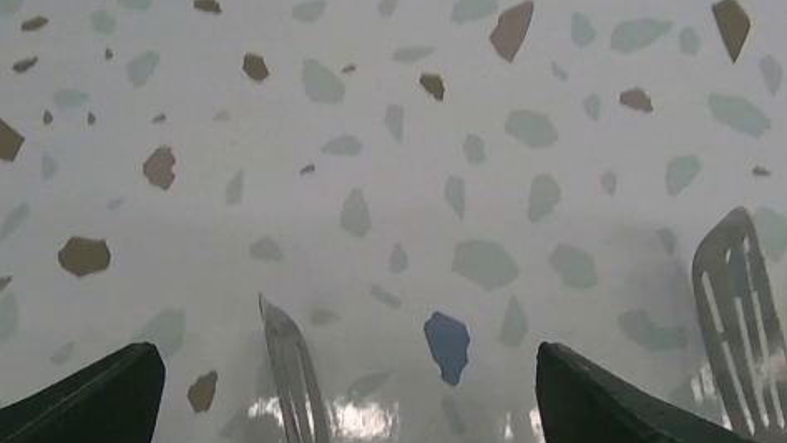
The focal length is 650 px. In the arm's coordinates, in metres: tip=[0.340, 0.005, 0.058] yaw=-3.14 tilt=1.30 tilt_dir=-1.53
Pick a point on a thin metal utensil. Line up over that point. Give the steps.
Thin metal utensil: at (731, 284)
Going straight down, the gripper lands at: (372, 404)
Gap right in the image ≈ 0.105 m
Gap up in the image ≈ 0.031 m
Image right, in the arm's axes = (cos(yaw), sin(yaw)) = (cos(-3.14), sin(-3.14)) = (-1.000, -0.002)
Image up, in the arm's axes = (-sin(yaw), cos(yaw)) = (0.002, -1.000)
Move = gap right * image right + gap up * image up = 0.105 * (-1.000, -0.002) + 0.031 * (0.002, -1.000) = (-0.105, -0.031) m
Target = tip + move = (0.340, 0.005) + (-0.105, -0.031) = (0.235, -0.026) m
Distance to move = sqrt((-0.105)^2 + (-0.031)^2) = 0.109 m
Lined up to begin with (within 0.02 m)? 0.109 >= 0.02, so no
